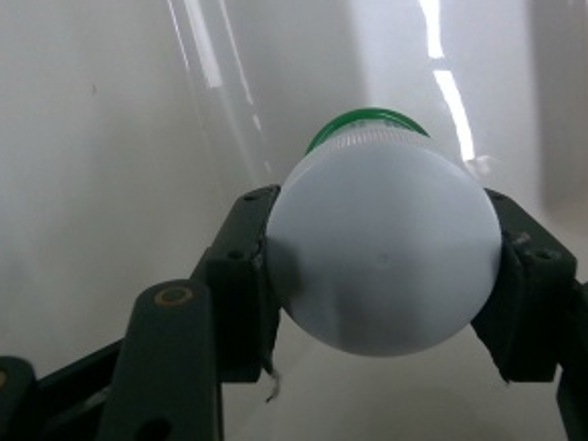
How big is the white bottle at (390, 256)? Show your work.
Actual size ≈ 4.4 cm
Edge pixels: (294, 171), (467, 323)
Size in the image = √((467 - 294)² + (323 - 171)²) = 230 px
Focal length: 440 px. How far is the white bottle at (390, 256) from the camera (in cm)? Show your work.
Distance from the camera = focal length · actual size / size in the image = 440 · 4.4 / 230 = 8.4 cm
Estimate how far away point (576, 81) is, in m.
0.17
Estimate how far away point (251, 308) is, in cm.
7.6
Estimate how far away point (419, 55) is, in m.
0.17
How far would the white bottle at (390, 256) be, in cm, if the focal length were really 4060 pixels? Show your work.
Distance from the camera = focal length · actual size / size in the image = 4060 · 4.4 / 230 = 77.7 cm
